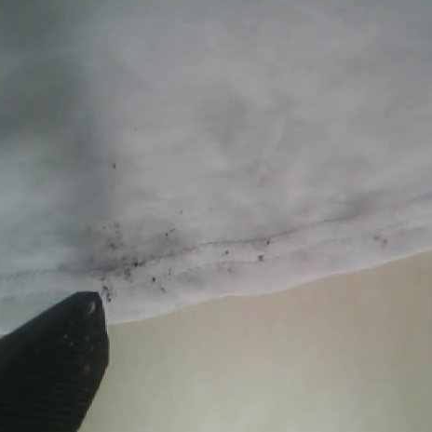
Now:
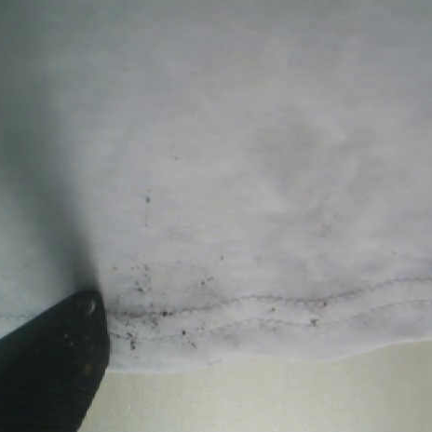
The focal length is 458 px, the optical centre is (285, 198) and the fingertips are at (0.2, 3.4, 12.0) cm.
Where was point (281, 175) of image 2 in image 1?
[223, 138]
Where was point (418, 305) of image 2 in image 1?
[345, 240]
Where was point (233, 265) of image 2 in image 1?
[190, 217]
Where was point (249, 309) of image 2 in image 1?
[207, 254]
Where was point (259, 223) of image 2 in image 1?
[209, 180]
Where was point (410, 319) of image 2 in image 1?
[340, 253]
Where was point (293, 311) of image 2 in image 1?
[243, 251]
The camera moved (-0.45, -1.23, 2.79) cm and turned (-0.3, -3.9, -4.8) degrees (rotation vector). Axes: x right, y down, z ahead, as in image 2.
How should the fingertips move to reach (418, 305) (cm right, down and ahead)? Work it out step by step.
In image 1: (345, 240)
Lens distortion: small
Corrected for the turn = (345, 240) rotated by (0.3, 3.9, 4.8) degrees = (373, 244)
Disparity in y = 244 - 305 = -61 px
Pixels from centre = 244 - 198 = 46 px
Depth = (focal length * move down - pixels from centre * move ahead) / disparity = (458 * (-1.23) - 46 * 2.79) / (-61) = (-563.34 - 128.34) / (-61) = -691.68 / (-61) = 11.3 cm
Right of the camera = (x - centre x) * depth / focal length = (418 - 285) * 11.3 / 458 = 3.3 cm
Down from the camera = (y - centre y) * depth / focal length = (305 - 198) * 11.3 / 458 = 2.6 cm
Offset = (right, down, depth) - fingertips = (3.3, 2.6, 11.3) - (0.2, 3.4, 12.0) = (3.1, -0.8, -0.7) cm
Would closing now pinch that exact spot? maybe
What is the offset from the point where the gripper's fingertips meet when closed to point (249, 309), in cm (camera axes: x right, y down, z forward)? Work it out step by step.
In image 1: (207, 254)
Lens distortion: small
Corrected for the turn = (207, 254) rotated by (0.3, 3.9, 4.8) degrees = (235, 246)
Disparity in y = 246 - 309 = -63 px
Pixels from centre = 246 - 198 = 48 px
Depth = (focal length * move down - pixels from centre * move ahead) / disparity = (458 * (-1.23) - 48 * 2.79) / (-63) = (-563.34 - 133.92) / (-63) = -697.26 / (-63) = 11.1 cm
Right of the camera = (x - centre x) * depth / focal length = (249 - 285) * 11.1 / 458 = -0.9 cm
Down from the camera = (y - centre y) * depth / focal length = (309 - 198) * 11.1 / 458 = 2.7 cm
Offset = (right, down, depth) - fingertips = (-0.9, 2.7, 11.1) - (0.2, 3.4, 12.0) = (-1.1, -0.7, -0.9) cm
Would closing now pinch that exact spot? yes
